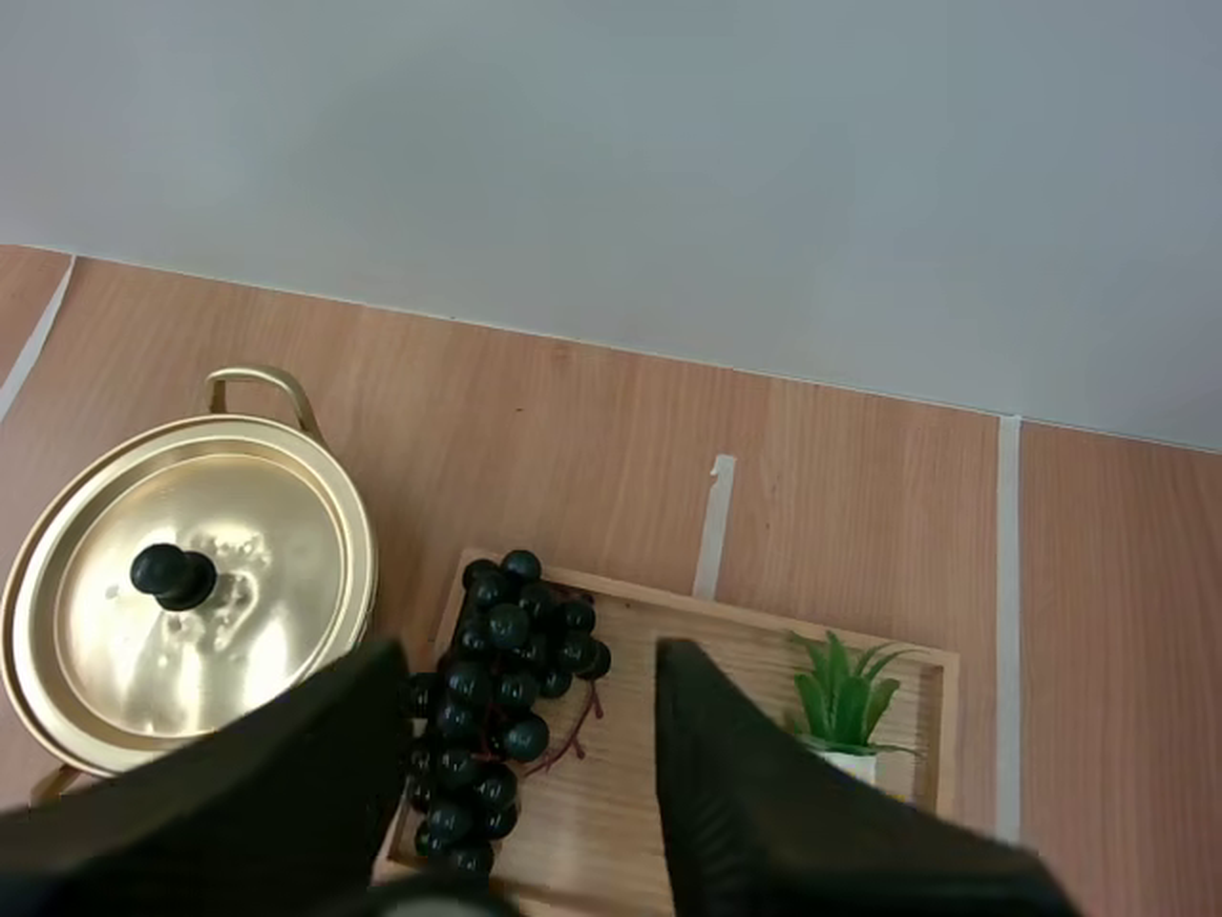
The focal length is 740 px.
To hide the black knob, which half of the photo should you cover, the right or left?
left
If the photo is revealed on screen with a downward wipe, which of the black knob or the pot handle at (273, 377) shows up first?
the pot handle
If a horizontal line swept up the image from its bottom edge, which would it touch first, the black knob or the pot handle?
the black knob
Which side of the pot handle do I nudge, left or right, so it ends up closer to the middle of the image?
left
